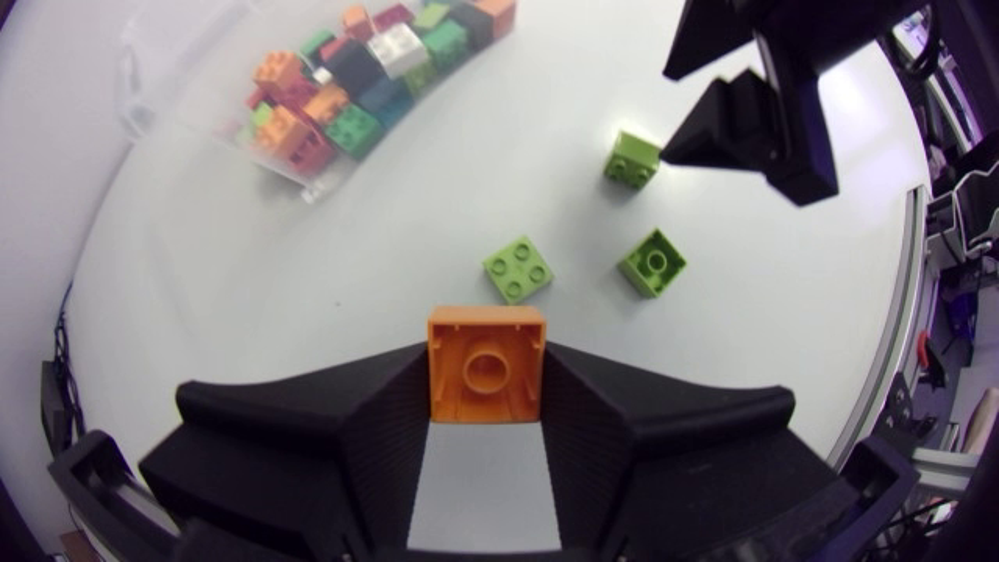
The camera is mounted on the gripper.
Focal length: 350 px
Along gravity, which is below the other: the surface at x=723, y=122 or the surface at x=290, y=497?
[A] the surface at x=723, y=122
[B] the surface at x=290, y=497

A

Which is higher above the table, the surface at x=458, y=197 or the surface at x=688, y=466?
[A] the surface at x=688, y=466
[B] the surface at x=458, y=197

A

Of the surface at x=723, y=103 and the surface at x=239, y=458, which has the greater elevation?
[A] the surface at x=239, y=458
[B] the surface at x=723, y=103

A

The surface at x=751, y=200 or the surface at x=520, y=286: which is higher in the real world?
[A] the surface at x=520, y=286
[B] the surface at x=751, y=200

A

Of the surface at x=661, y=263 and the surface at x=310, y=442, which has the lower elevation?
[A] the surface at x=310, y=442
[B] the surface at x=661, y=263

B

